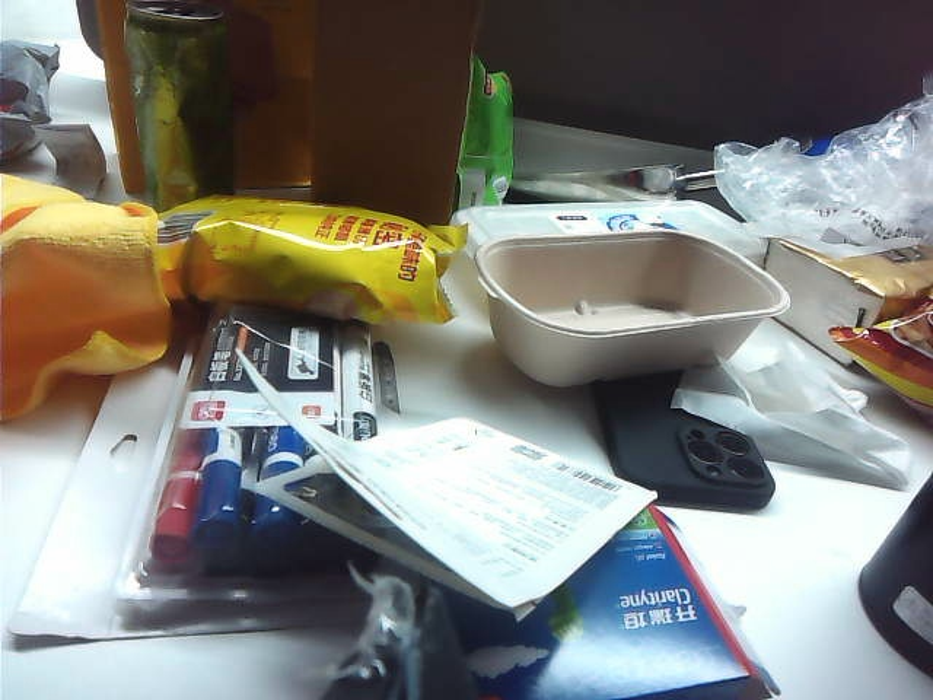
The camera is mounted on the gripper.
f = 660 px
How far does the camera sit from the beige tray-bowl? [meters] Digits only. 0.464
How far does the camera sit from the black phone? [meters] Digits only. 0.343
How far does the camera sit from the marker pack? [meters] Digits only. 0.252
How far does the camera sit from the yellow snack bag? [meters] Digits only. 0.333
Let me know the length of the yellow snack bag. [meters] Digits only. 0.130
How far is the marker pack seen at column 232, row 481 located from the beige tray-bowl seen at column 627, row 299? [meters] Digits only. 0.303
